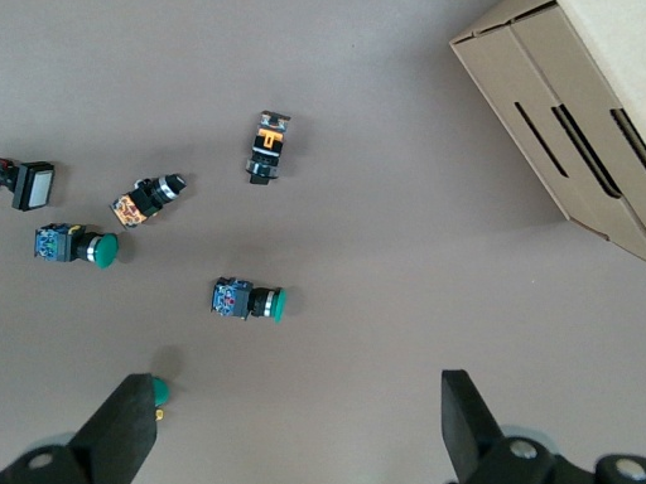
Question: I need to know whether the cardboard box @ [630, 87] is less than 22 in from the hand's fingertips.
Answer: yes

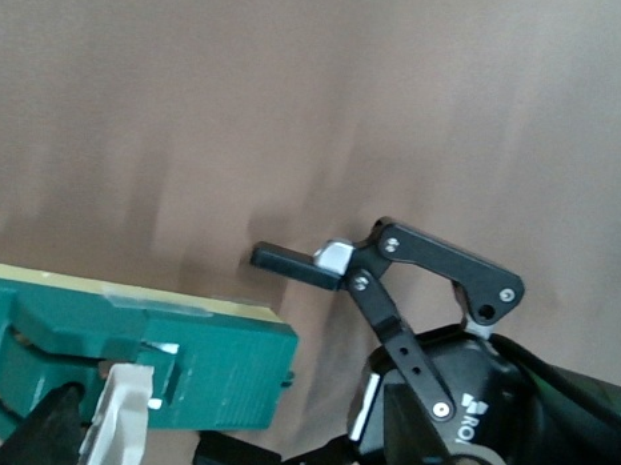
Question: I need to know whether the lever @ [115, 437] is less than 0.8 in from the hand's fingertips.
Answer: no

